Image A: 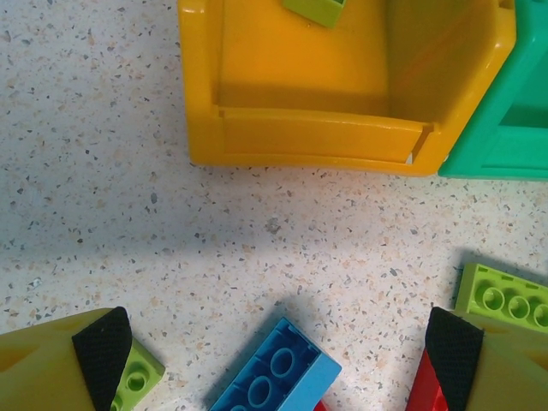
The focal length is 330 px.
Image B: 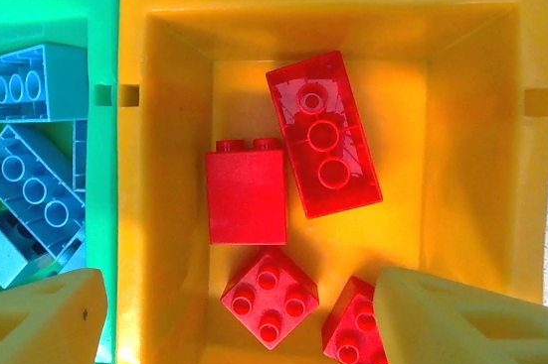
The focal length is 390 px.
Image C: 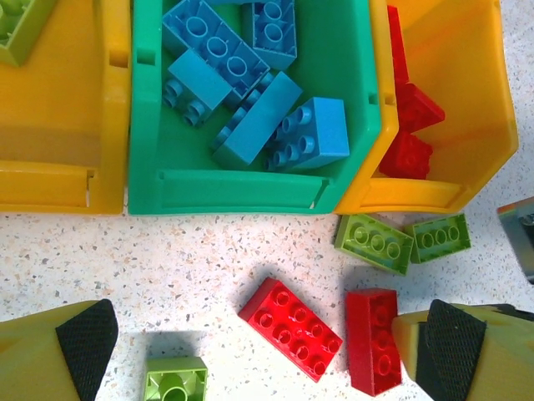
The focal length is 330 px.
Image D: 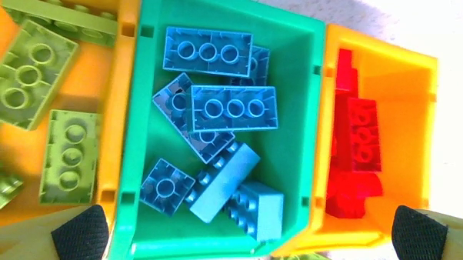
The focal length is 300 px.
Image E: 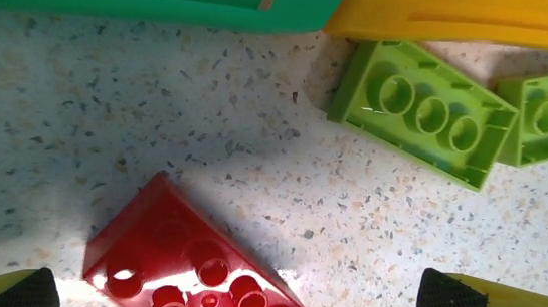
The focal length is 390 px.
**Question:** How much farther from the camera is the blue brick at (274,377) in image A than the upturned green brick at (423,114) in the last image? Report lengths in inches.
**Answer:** 0.9

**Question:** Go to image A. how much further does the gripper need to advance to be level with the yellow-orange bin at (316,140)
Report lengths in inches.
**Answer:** 3.1

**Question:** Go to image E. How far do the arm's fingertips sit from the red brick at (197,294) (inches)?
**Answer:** 0.8

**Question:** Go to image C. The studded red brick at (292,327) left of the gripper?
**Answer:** No

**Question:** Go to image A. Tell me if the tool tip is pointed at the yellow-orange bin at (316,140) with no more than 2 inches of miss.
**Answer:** Yes

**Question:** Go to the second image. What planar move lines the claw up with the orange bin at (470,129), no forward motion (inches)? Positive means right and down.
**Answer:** [3.0, -0.8]

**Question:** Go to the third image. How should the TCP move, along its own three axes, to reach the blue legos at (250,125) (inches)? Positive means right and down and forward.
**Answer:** [-0.5, -1.0, 4.7]

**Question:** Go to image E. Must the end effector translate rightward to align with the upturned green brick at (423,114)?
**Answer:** Yes

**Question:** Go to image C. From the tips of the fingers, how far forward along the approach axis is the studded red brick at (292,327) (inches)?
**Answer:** 3.0

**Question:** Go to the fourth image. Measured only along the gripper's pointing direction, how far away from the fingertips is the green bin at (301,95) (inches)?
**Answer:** 4.9

